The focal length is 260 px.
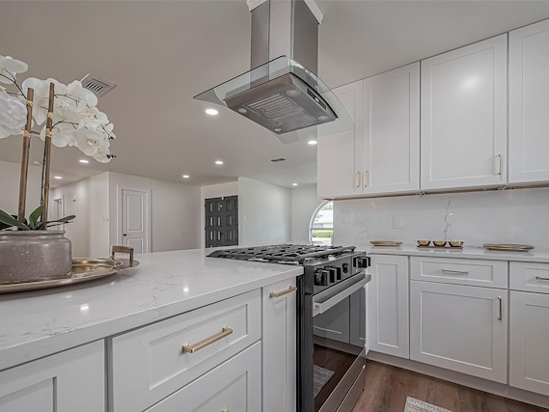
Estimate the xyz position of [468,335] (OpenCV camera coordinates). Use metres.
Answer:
(1.26, 0.84, 1.70)

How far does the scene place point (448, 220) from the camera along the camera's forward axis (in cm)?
222

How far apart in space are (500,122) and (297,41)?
150 centimetres

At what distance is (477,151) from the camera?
187 centimetres

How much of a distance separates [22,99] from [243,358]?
3.34 feet

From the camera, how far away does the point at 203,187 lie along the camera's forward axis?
26.9ft

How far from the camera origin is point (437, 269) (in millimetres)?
1806

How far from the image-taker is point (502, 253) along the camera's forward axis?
67.6 inches

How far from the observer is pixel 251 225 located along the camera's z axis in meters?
6.98

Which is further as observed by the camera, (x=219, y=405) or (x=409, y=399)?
(x=409, y=399)

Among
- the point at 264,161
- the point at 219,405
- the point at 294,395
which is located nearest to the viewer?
the point at 219,405

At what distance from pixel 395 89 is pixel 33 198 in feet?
22.3

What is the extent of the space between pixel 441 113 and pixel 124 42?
236 cm

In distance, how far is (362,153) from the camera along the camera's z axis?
235cm

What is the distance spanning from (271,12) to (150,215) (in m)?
6.44

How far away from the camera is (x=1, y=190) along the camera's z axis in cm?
496

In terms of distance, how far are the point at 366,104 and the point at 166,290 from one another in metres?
2.26

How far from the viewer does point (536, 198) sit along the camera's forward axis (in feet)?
6.30

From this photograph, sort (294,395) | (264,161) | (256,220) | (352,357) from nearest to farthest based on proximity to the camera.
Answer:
(294,395) < (352,357) < (264,161) < (256,220)

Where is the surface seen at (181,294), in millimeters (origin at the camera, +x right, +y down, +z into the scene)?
(-244, 234, 696)

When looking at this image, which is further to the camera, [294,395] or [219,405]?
[294,395]

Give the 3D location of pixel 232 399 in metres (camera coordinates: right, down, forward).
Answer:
(-0.13, 0.59, 0.81)

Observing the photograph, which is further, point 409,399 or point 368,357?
point 368,357
